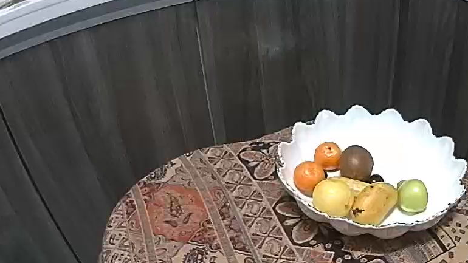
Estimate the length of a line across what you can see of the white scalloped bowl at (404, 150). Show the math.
Actual span ≈ 27.3 cm
Opposite edges: (279, 164), (462, 180)
Span in the image = √((462 − 279)² + (180 − 164)²) = 184 px
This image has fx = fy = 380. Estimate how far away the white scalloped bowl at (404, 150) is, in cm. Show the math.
Distance from the camera = focal length × actual span ÷ span in the image = 380 × 27.3 ÷ 184 = 56.4 cm
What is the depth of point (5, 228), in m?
0.649
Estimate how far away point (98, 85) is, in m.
0.594
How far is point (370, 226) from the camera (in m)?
0.443
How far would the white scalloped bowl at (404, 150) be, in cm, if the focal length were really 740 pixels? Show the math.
Distance from the camera = focal length × actual span ÷ span in the image = 740 × 27.3 ÷ 184 = 109.8 cm
